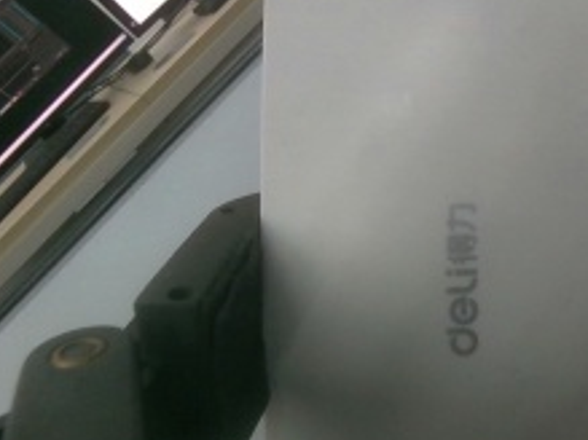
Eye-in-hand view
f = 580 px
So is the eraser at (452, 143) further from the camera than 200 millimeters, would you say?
nope
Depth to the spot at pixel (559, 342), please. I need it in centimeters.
Looks like 8.1 centimeters.
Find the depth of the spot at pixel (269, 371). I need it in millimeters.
That's 90 millimeters.
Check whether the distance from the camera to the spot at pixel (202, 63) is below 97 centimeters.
nope
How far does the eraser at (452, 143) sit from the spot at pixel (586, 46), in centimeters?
Best guess: 2.7 centimeters.
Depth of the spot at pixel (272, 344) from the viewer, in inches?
3.6 inches from the camera.
